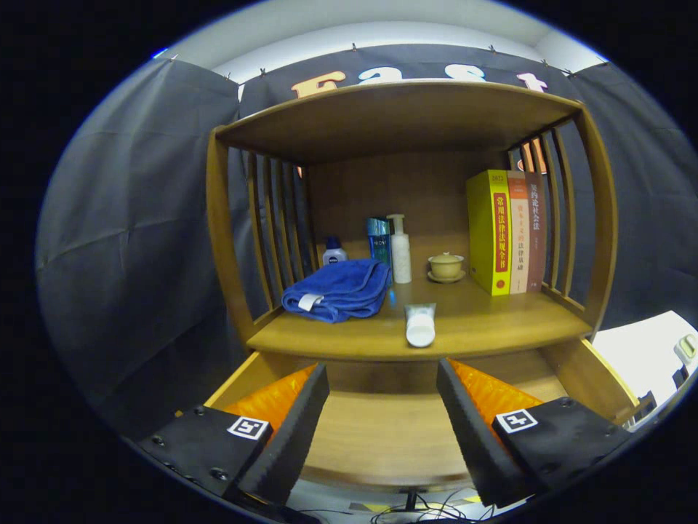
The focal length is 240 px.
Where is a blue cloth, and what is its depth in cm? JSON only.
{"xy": [349, 282], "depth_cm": 40.2}
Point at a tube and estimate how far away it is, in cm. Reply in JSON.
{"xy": [420, 311], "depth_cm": 32.7}
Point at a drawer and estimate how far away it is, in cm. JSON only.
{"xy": [384, 445], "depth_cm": 23.5}
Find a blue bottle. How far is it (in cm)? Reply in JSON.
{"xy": [378, 224], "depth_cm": 51.1}
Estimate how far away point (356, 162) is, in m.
0.549
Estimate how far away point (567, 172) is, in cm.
26.4
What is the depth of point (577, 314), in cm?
27.5
